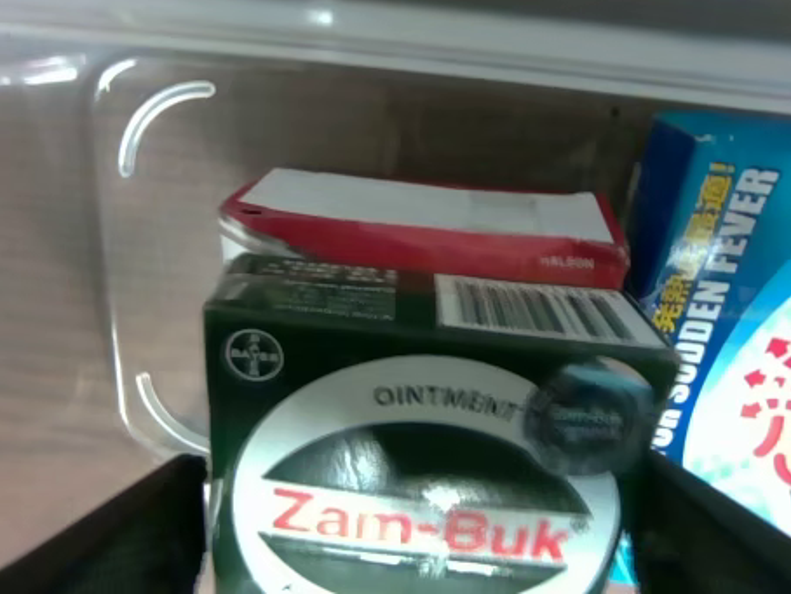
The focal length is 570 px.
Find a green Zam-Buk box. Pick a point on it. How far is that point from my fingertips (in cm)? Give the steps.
Where the fingertips would meet: pixel (399, 482), depth: about 9.5 cm
Green Zam-Buk box: pixel (432, 399), depth: about 7.3 cm
Ahead = object depth - fingertip depth = 7.3 - 9.5 = -2.2 cm
Right of the fingertips: about 0.5 cm
Down from the fingertips: about -1.9 cm
Straight-line distance = sqrt(ahead^2 + right^2 + down^2) = sqrt((-2.2)^2 + 0.5^2 + (-1.9)^2) = 2.9 cm
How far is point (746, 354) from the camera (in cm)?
10.6
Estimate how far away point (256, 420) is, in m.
0.07
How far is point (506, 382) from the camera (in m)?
0.07
